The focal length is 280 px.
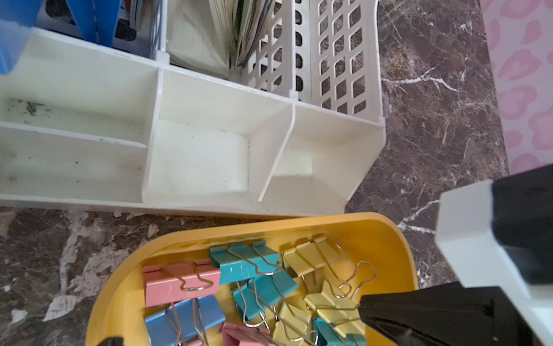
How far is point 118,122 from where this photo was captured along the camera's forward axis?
0.196m

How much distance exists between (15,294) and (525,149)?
767mm

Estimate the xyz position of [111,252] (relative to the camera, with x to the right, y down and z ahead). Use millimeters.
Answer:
(-117, 52, 190)

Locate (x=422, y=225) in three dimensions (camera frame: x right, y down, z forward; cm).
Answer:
(18.3, 6.3, 36.8)

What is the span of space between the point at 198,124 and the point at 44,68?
0.092m

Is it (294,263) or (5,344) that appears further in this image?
(294,263)

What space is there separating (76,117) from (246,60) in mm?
136

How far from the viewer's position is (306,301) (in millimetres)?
253

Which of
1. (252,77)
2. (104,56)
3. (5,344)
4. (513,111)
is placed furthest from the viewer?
(513,111)

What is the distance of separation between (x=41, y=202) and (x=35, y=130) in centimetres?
3.7

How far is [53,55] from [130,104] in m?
0.050

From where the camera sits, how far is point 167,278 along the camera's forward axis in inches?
7.14

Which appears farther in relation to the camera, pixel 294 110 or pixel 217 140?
pixel 217 140

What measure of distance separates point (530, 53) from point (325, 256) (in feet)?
1.972

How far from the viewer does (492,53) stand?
0.623m

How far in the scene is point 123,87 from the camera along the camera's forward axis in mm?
158

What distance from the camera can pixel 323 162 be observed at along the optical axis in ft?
0.908

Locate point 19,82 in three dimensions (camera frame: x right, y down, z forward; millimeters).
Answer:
(-142, -46, 151)

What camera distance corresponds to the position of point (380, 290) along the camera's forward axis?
267 mm

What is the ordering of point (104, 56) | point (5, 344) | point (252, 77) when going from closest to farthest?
point (104, 56) → point (5, 344) → point (252, 77)

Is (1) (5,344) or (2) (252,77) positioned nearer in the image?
(1) (5,344)

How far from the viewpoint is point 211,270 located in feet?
0.650

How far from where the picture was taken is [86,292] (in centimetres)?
17.8
